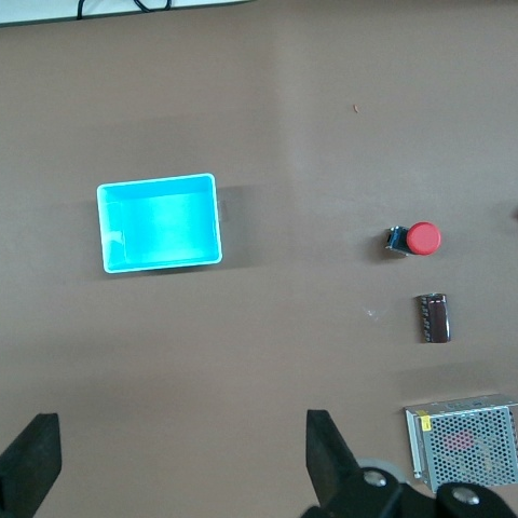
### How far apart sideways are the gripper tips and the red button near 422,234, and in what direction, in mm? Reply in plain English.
The horizontal offset in the image from the tool tip to the red button near 422,234 is 252 mm to the right.

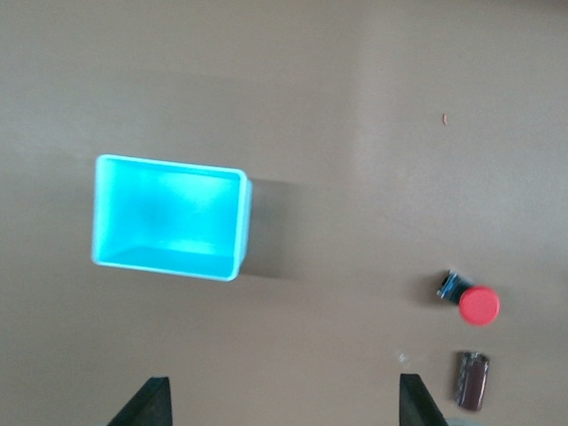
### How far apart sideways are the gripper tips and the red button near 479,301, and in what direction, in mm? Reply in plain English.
The horizontal offset in the image from the tool tip to the red button near 479,301 is 168 mm to the right.

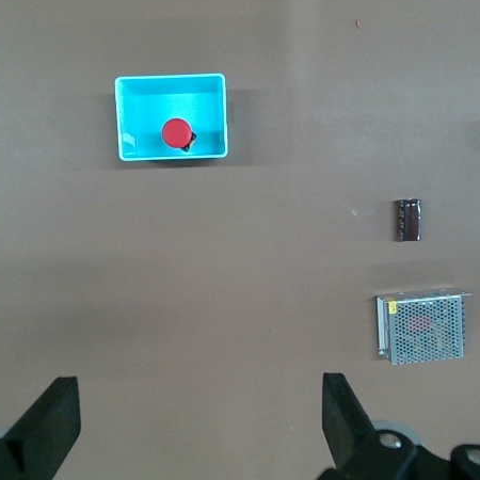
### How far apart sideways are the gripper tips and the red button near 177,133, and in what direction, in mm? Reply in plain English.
The horizontal offset in the image from the tool tip to the red button near 177,133 is 58 mm to the left.

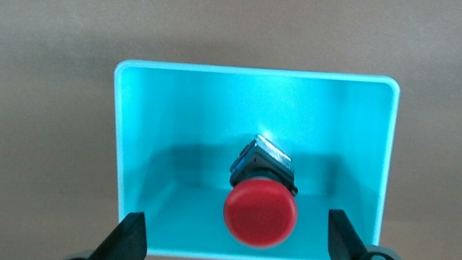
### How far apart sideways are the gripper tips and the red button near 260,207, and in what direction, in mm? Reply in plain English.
The horizontal offset in the image from the tool tip to the red button near 260,207 is 11 mm to the right.

